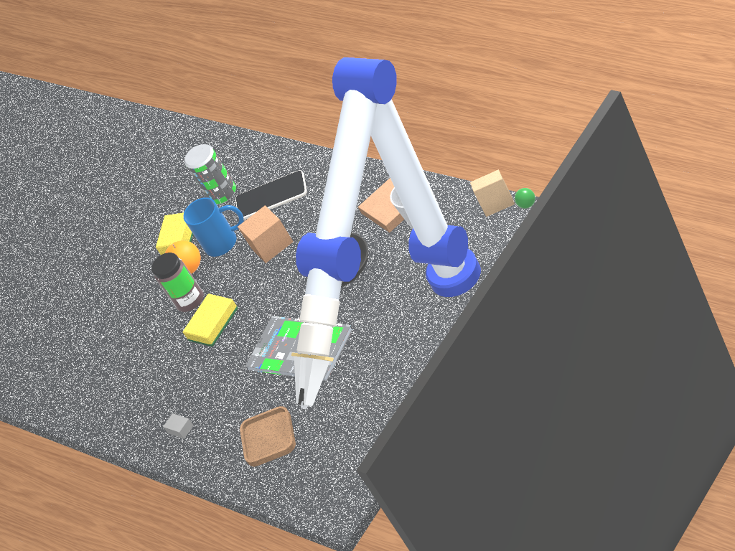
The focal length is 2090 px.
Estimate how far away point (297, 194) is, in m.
4.28
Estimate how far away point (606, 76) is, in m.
5.06
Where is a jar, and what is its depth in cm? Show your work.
Location: (177, 282)
Edge pixels: (159, 256), (195, 308)
Size in pixels = √((195 - 159)² + (308 - 256)²) = 63 px
Actual size ≈ 13.0 cm
Distance from the camera = focal length × actual size / size in pixels = 2090 × 13.0 / 63 = 431.3 cm
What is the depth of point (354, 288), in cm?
405.3
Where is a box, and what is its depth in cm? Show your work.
Location: (492, 193)
Edge pixels: (477, 199), (507, 186)
Size in pixels = √((507 - 477)² + (199 - 186)²) = 33 px
Actual size ≈ 6.2 cm
Distance from the camera = focal length × actual size / size in pixels = 2090 × 6.2 / 33 = 392.7 cm
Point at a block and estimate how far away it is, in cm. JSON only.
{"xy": [178, 425], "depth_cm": 396.3}
